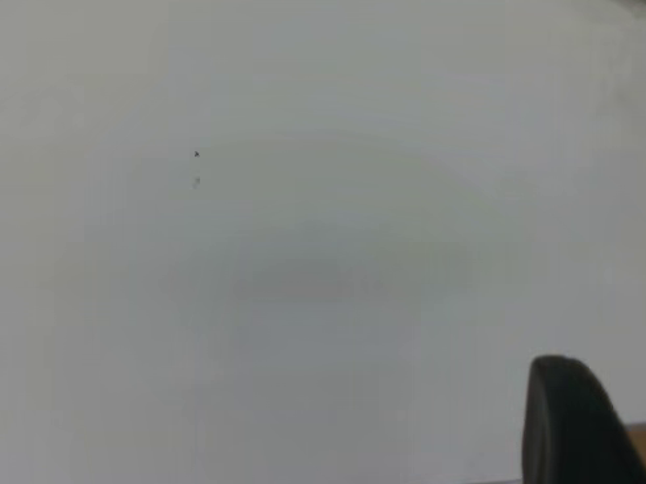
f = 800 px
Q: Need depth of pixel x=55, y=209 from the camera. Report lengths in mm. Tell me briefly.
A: I'd estimate 537 mm.
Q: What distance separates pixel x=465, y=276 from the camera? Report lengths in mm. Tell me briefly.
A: The camera is 504 mm from pixel x=465, y=276.
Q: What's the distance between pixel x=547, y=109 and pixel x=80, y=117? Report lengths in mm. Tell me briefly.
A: Approximately 324 mm.
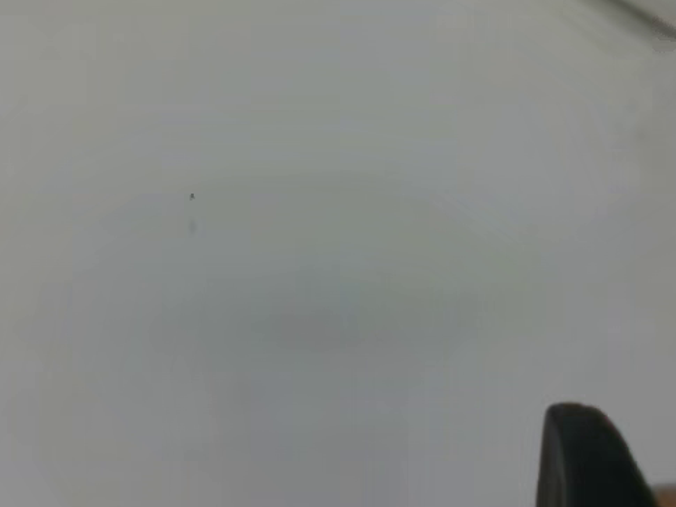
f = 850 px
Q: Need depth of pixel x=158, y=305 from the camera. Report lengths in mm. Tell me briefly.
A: I'd estimate 518 mm.
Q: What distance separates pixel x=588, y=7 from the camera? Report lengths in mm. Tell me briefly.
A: The camera is 608 mm from pixel x=588, y=7.
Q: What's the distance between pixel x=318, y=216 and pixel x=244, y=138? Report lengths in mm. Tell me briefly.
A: Approximately 78 mm.
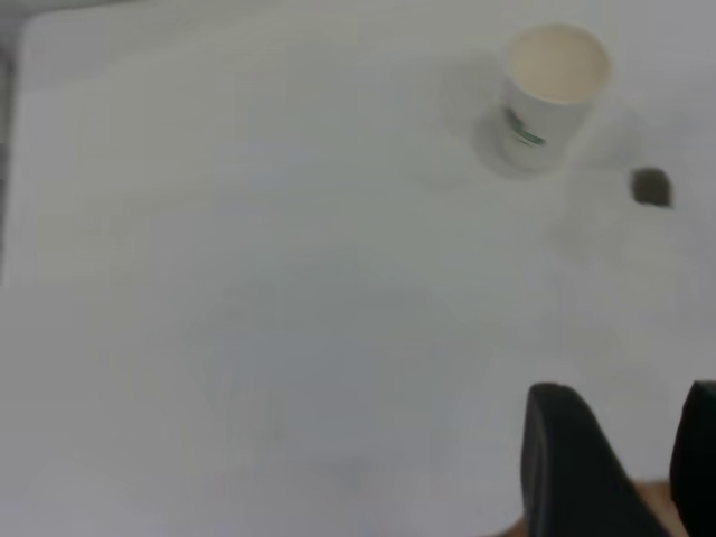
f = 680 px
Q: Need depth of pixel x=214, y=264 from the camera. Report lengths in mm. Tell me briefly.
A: I'd estimate 625 mm.
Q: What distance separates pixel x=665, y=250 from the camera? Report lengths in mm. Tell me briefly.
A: The camera is 619 mm from pixel x=665, y=250.
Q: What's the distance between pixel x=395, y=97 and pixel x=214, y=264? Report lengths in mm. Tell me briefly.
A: Approximately 252 mm.
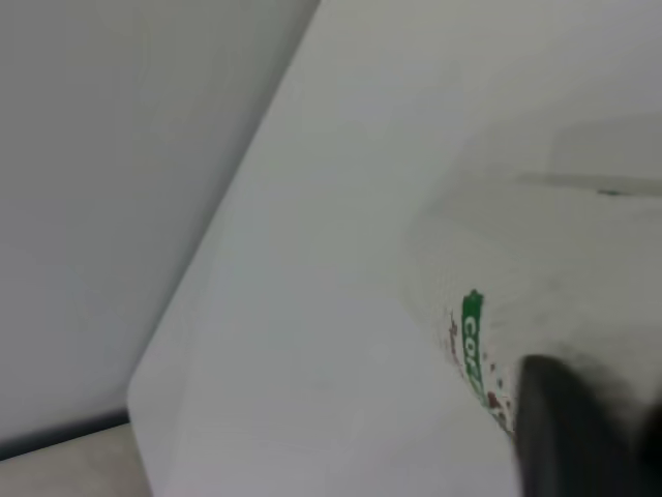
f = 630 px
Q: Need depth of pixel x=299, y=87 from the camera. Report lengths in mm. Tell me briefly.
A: I'd estimate 357 mm.
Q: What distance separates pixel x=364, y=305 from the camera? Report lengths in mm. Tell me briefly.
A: The camera is 330 mm from pixel x=364, y=305.
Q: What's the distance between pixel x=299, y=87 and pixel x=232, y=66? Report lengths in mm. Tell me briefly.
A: Approximately 42 mm.
